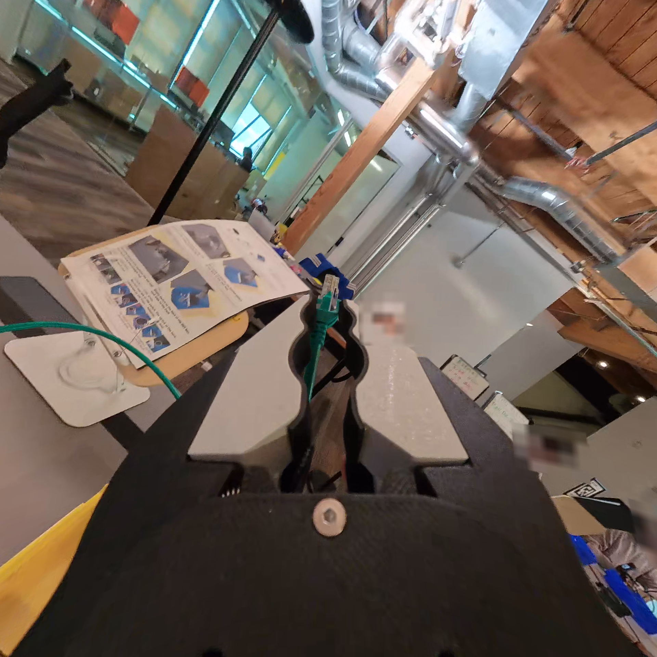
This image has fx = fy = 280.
Taking 20 feet as the threshold, is the spot at [27, 140] beyond it from the camera? Yes or no? -> no
Is the camera closer to the spot at [582, 71] than to the spot at [632, 213]? Yes or no? -> yes
What's the range from the camera to the spot at [197, 375]? Measure in feet. -> about 5.8 feet
Quick one: the spot at [637, 164] or the spot at [316, 476], which is farther out from the camera? -> the spot at [637, 164]
What's the spatial distance between the spot at [632, 213] and the spot at [90, 240]? Measure in feet. -> about 16.9 feet
How far would I have to move to get from the spot at [197, 375] to the spot at [316, 476] in a straight line? Measure in feet. -> about 3.3 feet
Give me the depth of the spot at [90, 240]. Measure in feet. -> about 6.7 feet
What distance is there between the spot at [27, 140] and the spot at [637, 164]? Measure in feet. -> about 16.4 feet
